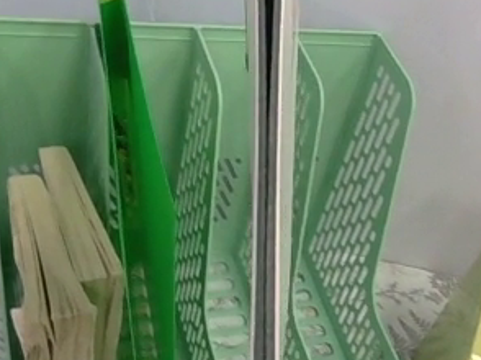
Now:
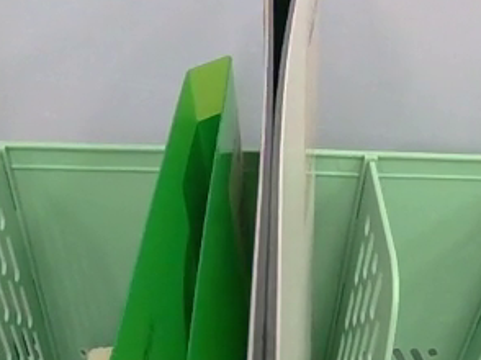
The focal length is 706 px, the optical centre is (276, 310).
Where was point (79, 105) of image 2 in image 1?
out of view
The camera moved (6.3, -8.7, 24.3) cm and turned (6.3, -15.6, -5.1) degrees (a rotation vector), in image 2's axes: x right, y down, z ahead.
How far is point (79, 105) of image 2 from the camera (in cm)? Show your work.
In image 1: out of view, so can't triangulate
Depth by eye ≈ 41.8 cm
